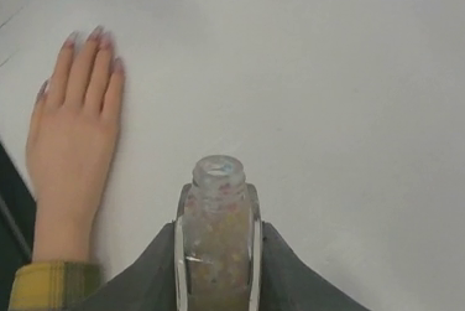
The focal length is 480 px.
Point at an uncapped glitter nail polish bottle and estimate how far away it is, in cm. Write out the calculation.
Location: (220, 247)
Endpoints: (174, 253), (261, 253)
Size in the image = 261 - 174 = 87 px
Physical size: about 2.0 cm
Depth = focal length * physical size / size in the image = 480 * 2.0 / 87 = 11.0 cm
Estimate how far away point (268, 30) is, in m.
0.421
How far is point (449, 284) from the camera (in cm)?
33.8
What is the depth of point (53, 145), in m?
0.404
